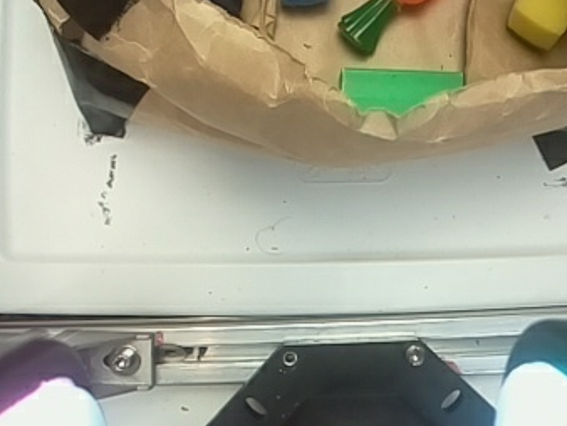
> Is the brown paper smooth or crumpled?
The brown paper is crumpled.
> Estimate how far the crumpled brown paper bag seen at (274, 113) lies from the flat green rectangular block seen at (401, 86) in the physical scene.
Approximately 0.119 metres.
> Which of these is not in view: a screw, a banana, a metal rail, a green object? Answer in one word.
Banana
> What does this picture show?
It shows a wrist-camera view of a white surface with brown paper holding several colourful objects, and a metal rail with a black bracket in front.
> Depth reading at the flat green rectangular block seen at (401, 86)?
Approximately 0.264 metres.
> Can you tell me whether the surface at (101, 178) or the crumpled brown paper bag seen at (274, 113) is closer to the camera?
The crumpled brown paper bag seen at (274, 113).
